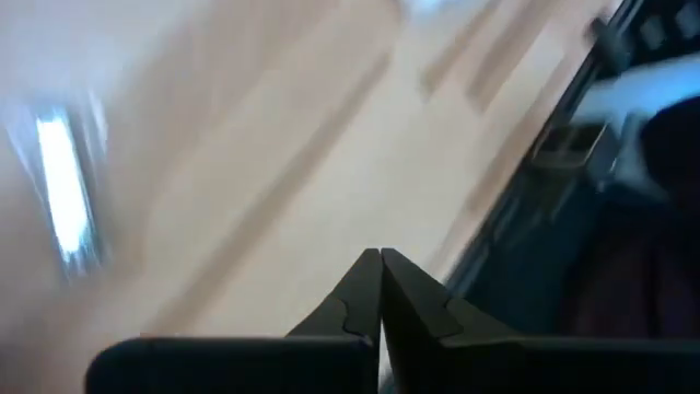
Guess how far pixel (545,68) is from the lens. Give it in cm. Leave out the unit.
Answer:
30.8
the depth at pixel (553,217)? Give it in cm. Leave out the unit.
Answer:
25.8
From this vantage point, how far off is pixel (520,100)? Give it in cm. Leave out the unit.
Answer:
29.5
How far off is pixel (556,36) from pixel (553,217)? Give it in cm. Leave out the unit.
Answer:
17.1
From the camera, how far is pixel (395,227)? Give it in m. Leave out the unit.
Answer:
0.246
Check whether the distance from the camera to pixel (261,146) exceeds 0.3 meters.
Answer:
No
